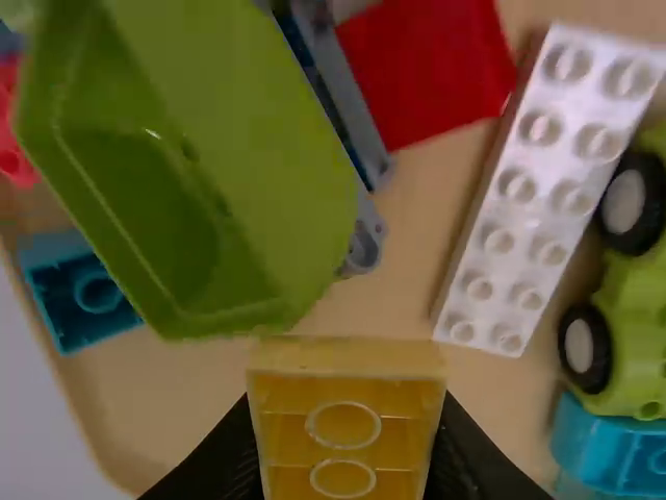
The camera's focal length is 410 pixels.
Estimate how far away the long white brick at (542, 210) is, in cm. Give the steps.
True span ≈ 9.4 cm
Opposite edges: (485, 351), (612, 38)
Span in the image = √((612 − 485)² + (351 − 38)²) = 338 px
Depth = focal length × true span / span in the image = 410 × 9.4 / 338 = 11.4 cm
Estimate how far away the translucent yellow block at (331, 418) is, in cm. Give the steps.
True span ≈ 3.2 cm
Opposite edges: (251, 418), (439, 418)
Span in the image = 439 − 251 = 188 px
Depth = focal length × true span / span in the image = 410 × 3.2 / 188 = 7.0 cm
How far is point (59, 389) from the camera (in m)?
0.18
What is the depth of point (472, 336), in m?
0.13
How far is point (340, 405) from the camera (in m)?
0.07
